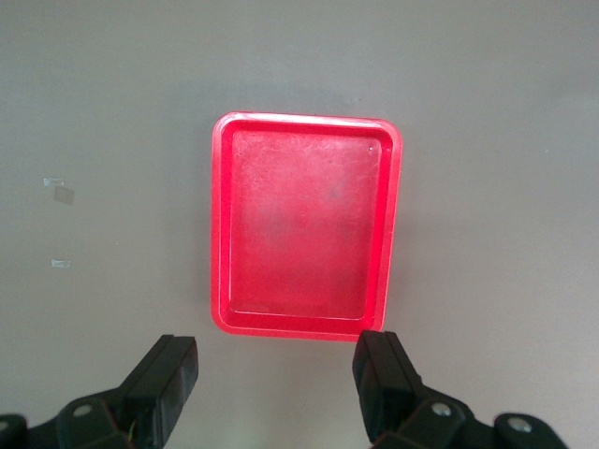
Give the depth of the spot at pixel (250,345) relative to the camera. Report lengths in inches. Depth: 23.4 inches.
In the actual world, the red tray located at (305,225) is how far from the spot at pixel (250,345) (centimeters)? It's about 22.0 centimeters.
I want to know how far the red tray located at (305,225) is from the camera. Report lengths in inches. Maybe 21.8 inches.
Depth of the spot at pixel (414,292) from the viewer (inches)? The depth is 22.4 inches.
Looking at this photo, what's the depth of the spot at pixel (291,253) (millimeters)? About 561 millimeters.
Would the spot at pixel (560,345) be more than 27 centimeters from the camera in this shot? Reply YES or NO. YES
